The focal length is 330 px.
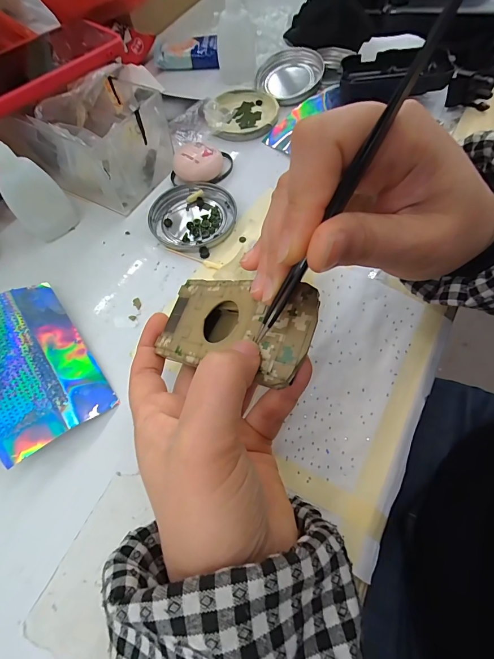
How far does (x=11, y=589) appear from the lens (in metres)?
0.192

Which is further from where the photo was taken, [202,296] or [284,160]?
[284,160]

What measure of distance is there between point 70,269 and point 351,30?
1.436ft

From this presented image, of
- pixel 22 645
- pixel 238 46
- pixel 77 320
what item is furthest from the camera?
pixel 238 46

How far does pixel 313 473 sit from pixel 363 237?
0.151 metres

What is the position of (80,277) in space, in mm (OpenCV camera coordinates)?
(-146, -46, 293)

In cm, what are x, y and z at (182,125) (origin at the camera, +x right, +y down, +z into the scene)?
(-7.0, -22.5, 36.7)

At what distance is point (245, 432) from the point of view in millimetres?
173

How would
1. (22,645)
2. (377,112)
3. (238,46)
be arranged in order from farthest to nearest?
(238,46) → (22,645) → (377,112)

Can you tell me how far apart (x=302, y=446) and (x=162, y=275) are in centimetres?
17.8

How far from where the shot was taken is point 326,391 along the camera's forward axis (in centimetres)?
23.2

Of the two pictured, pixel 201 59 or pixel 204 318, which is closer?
pixel 204 318

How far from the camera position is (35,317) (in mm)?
252

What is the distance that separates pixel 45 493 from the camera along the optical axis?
21.4cm

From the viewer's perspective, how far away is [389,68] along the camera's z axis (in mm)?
366

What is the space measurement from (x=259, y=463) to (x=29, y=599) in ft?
0.520

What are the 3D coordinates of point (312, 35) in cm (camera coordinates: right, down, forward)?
(8.1, -36.1, 41.0)

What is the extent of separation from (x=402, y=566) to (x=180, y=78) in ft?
2.058

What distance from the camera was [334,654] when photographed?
109mm

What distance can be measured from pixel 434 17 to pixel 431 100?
114 millimetres

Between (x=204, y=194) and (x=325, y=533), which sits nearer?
(x=325, y=533)

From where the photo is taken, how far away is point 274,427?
0.172 m

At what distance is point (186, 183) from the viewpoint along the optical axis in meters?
0.328
